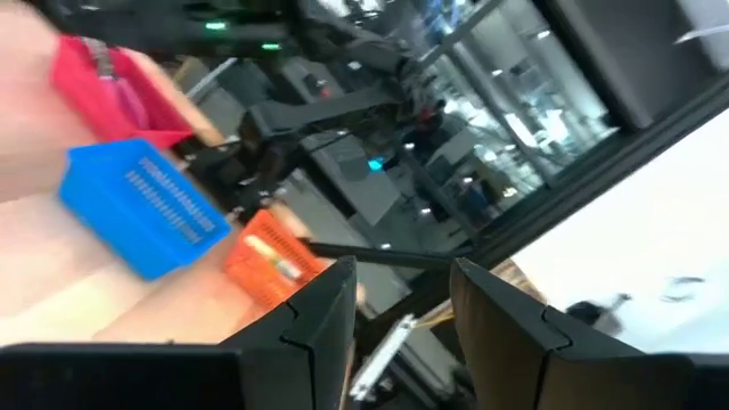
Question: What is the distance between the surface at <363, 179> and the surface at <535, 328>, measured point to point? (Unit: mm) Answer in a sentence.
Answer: distance from the surface at <363, 179> to the surface at <535, 328> is roughly 1130 mm

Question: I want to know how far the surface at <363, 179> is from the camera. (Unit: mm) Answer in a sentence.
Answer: From the lens, the surface at <363, 179> is about 1188 mm away.

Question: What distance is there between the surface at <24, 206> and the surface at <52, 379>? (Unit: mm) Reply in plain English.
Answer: Straight-line distance, the surface at <24, 206> to the surface at <52, 379>: 418 mm.

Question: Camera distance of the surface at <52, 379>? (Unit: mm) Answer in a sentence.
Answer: The camera is separated from the surface at <52, 379> by 36 mm.

